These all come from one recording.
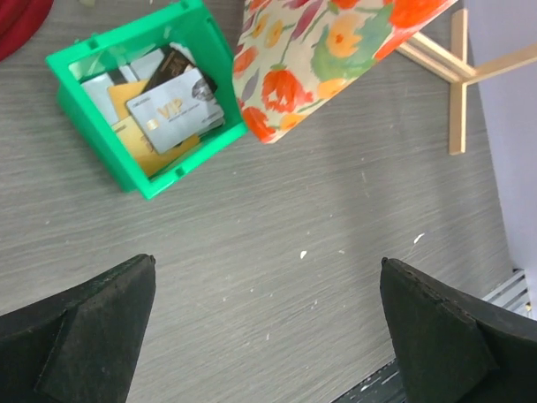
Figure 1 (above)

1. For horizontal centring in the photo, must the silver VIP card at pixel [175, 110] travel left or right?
right
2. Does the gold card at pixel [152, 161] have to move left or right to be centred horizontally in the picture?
right
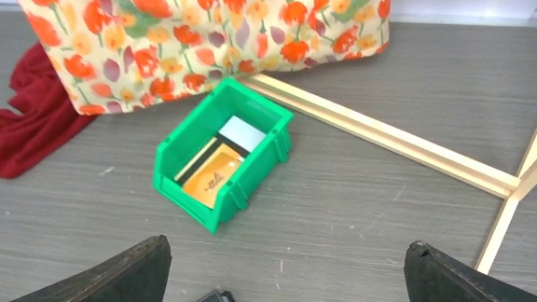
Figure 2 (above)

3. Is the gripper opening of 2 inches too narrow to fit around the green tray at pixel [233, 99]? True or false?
true
